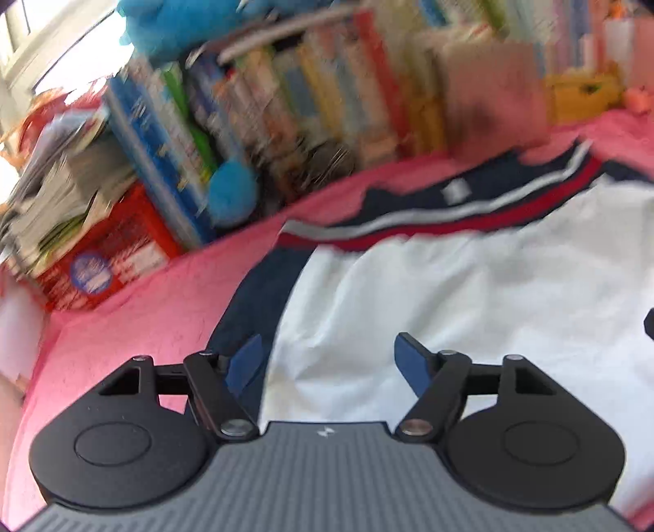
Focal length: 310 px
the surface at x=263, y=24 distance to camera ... 29.3 centimetres
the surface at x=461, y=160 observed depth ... 35.1 centimetres
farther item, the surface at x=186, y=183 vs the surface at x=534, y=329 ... the surface at x=186, y=183
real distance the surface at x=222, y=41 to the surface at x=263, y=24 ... 5.7 centimetres
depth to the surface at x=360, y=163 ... 40.2 centimetres
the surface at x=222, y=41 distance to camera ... 29.7 centimetres
